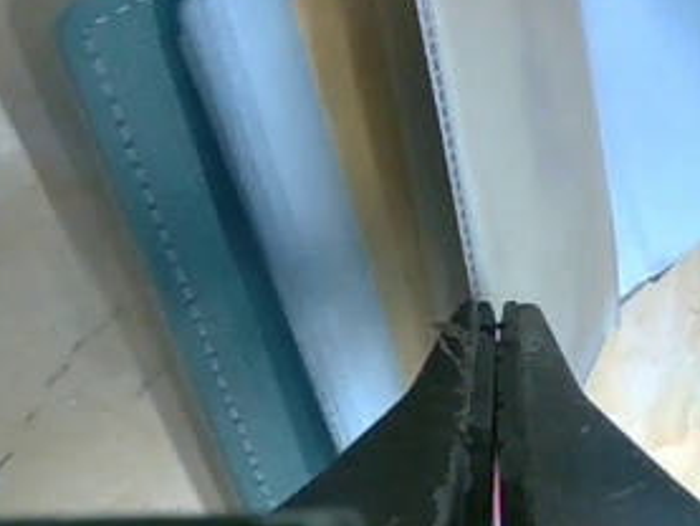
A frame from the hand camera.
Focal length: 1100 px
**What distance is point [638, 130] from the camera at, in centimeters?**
Roughly 18.4 cm.

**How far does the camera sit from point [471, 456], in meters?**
It's roughly 0.094 m from the lens.

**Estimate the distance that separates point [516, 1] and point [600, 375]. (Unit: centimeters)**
Roughly 10.7 cm.

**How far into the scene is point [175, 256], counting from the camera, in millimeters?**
It's about 145 mm away.

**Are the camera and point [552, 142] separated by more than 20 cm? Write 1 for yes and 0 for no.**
0

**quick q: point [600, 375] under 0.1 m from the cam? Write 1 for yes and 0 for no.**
0

